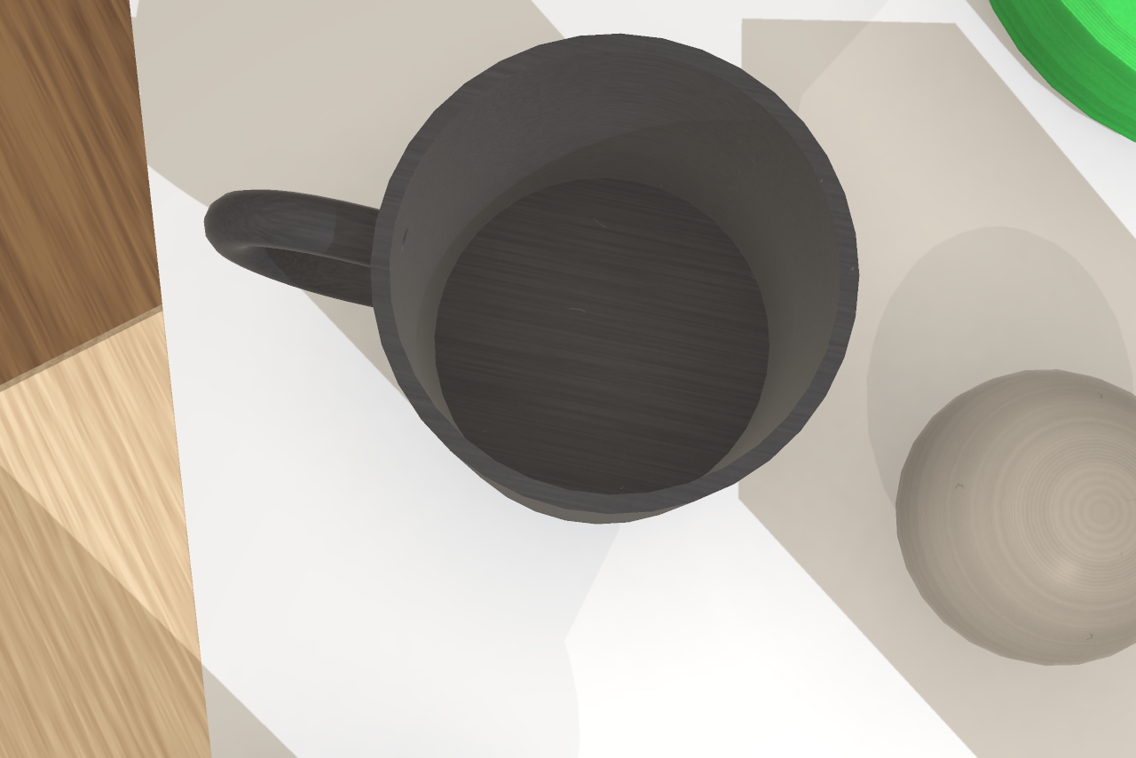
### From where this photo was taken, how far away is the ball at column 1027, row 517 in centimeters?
24.4

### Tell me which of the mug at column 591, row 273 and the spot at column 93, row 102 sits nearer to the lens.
mug at column 591, row 273

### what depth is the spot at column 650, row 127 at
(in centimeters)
26.3

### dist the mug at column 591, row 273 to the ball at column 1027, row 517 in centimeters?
10.5

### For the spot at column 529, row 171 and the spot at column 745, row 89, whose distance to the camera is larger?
spot at column 529, row 171

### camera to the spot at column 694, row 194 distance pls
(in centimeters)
29.4

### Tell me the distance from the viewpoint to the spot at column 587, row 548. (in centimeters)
29.6

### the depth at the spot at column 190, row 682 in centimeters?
29.3

